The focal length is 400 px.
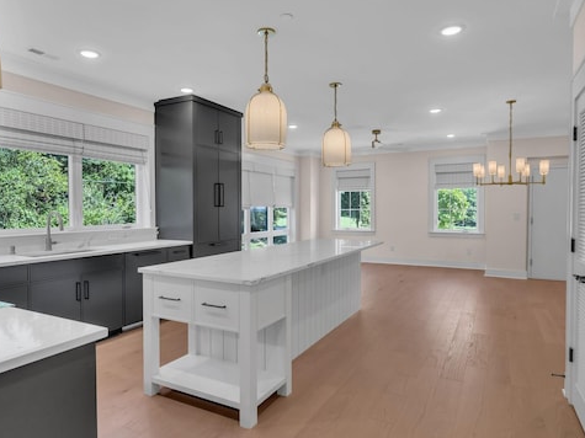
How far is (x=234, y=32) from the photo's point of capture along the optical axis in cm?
300

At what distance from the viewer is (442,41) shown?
326cm

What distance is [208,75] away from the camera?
398cm

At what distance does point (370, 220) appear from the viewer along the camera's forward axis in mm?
9001

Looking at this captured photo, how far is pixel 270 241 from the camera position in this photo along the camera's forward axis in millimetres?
8216

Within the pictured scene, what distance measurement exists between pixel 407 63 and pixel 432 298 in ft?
10.7

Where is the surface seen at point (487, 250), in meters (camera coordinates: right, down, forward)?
(3.54, 0.57, 7.36)

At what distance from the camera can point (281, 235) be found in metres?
8.66

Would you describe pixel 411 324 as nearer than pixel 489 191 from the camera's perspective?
Yes

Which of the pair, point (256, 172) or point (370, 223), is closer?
point (256, 172)

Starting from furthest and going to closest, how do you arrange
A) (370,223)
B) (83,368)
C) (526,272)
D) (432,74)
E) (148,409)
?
(370,223), (526,272), (432,74), (148,409), (83,368)

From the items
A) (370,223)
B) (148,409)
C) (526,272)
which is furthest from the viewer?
(370,223)

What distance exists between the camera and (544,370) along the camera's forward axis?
310cm

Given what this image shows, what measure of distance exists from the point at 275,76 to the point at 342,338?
8.85 feet

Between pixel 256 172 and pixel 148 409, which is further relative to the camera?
pixel 256 172

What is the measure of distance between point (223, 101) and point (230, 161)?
842mm

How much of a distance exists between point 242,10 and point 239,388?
246 centimetres

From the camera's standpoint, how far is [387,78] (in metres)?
4.13

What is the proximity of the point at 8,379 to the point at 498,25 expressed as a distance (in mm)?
3540

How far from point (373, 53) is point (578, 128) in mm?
1687

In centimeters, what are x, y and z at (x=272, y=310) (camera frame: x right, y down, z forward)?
(-12, 57, 246)

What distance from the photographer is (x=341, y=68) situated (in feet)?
12.6

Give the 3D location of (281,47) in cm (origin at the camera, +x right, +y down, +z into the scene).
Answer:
(-10, -143, 330)
